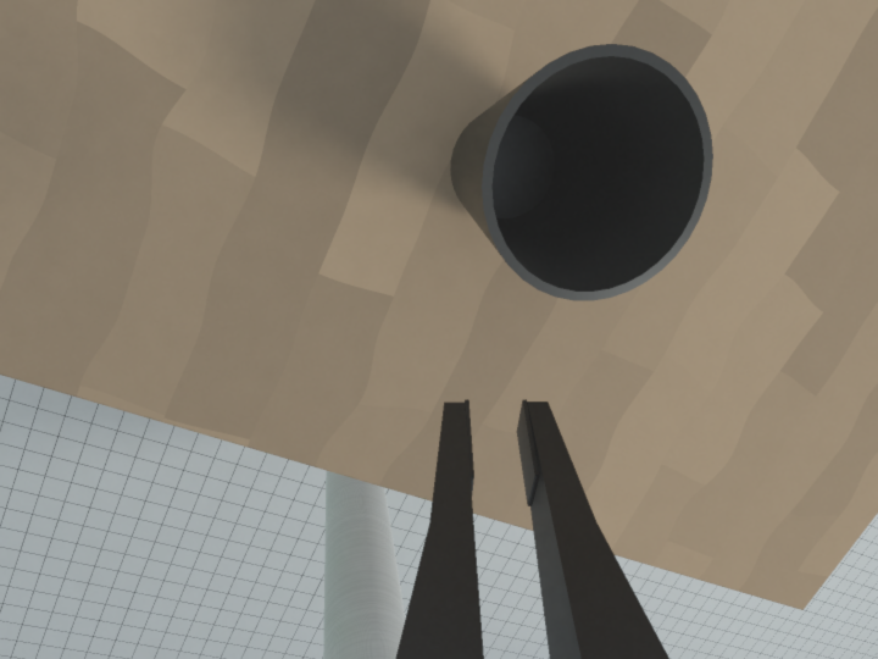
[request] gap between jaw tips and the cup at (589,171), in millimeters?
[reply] 135
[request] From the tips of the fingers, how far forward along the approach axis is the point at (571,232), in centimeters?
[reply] 10.4
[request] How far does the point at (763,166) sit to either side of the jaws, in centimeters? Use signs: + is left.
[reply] -15.2
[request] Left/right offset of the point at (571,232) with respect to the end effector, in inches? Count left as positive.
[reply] -1.6
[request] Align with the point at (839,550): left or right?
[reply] right
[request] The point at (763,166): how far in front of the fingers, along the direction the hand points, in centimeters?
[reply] 17.2
